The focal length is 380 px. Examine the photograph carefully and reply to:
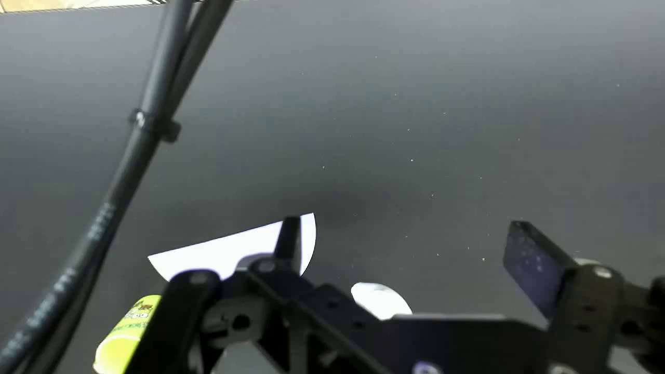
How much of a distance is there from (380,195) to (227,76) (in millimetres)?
259

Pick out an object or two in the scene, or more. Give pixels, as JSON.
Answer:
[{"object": "black cable", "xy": [130, 165]}]

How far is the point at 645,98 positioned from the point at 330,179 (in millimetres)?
425

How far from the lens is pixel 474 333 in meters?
0.091

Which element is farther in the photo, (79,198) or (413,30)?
(79,198)

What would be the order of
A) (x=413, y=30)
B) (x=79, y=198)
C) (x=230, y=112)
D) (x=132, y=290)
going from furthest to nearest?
(x=132, y=290) → (x=79, y=198) → (x=230, y=112) → (x=413, y=30)

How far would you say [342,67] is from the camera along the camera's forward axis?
19.13 inches

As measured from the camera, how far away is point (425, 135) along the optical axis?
512 millimetres

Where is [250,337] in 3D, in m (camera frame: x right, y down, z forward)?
(-0.026, 0.045, 0.116)

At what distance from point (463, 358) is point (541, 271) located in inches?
2.68

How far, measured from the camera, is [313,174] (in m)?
0.529

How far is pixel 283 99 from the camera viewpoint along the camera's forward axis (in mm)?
498

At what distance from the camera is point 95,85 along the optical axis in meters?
0.492

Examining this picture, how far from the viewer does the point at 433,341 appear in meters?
0.087

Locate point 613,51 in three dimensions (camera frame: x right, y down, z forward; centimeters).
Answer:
(35.0, -17.3, 47.8)

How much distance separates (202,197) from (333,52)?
0.882ft

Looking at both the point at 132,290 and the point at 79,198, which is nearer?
the point at 79,198

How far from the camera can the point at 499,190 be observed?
1.759 feet
